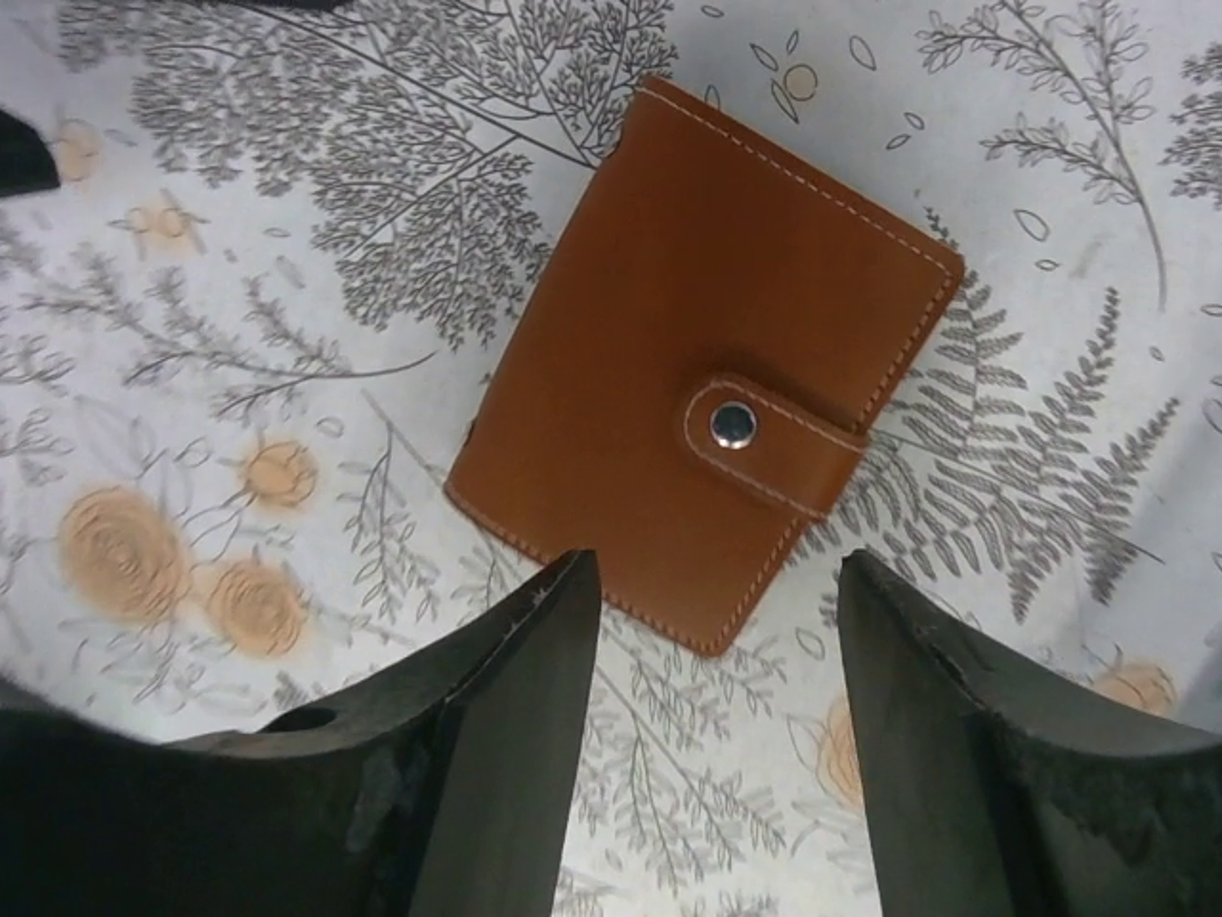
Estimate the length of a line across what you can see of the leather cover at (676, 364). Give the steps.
Real size ≈ 7.9 cm
Opposite edges: (538, 286), (854, 465)
Apparent size = √((854 − 538)² + (465 − 286)²) = 363 px
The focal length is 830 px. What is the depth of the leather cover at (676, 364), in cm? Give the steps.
Depth = focal length × real size / apparent size = 830 × 7.9 / 363 = 18.1 cm
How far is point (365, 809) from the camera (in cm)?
5.5
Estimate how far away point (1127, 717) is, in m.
0.075
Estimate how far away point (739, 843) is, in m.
0.219
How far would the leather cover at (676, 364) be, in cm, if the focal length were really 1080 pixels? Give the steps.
Depth = focal length × real size / apparent size = 1080 × 7.9 / 363 = 23.5 cm
